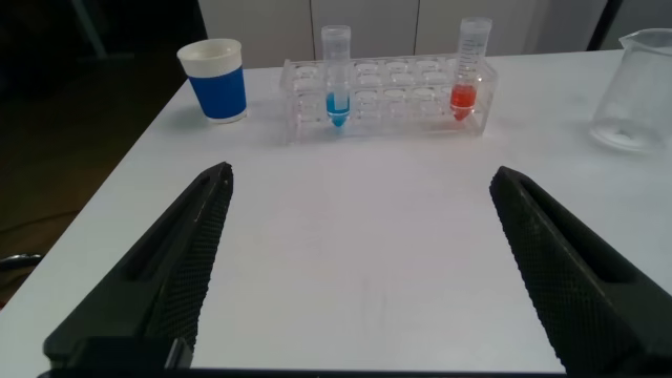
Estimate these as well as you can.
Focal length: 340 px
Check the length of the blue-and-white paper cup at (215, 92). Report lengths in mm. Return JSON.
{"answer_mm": 106}

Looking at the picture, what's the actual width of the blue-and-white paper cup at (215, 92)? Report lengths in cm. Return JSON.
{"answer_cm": 6.3}

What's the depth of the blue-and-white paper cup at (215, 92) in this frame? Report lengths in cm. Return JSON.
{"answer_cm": 42.7}

